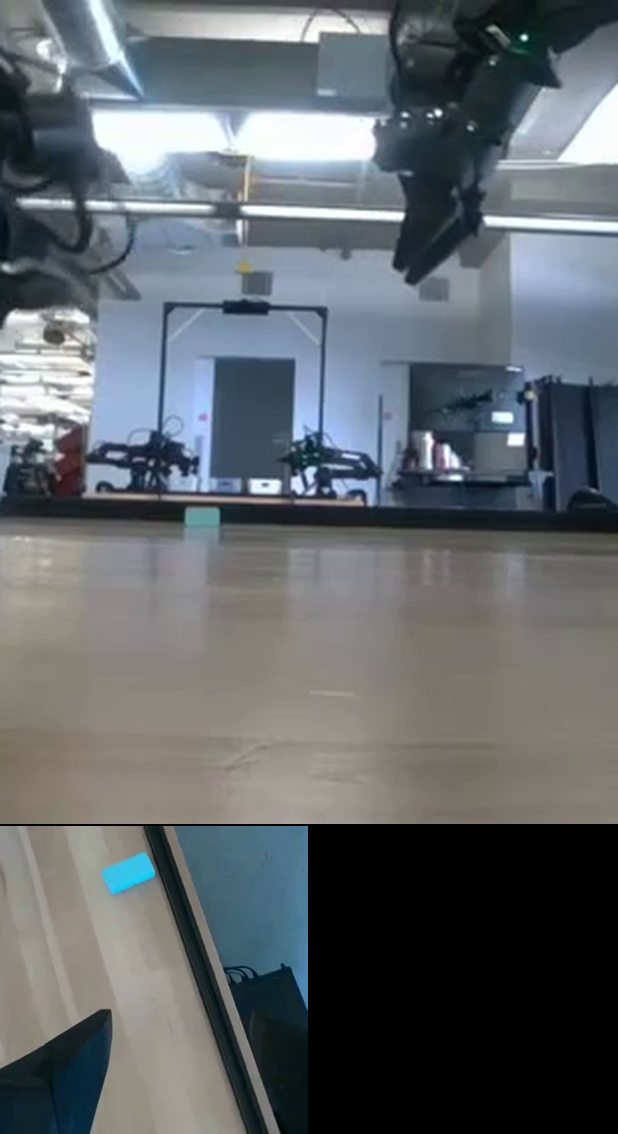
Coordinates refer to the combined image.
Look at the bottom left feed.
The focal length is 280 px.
- camera to the lone teal block at (129, 872) distance pls
Answer in cm. A rough figure will do. Number only.
= 34
- Work out how far pixel (96, 888) is from the camera's viewpoint. Answer in cm. A rough figure will do. Number only.
= 35
- Camera-to-pixel (206, 1000) range? Answer in cm. A rough figure will do. Number only.
= 32
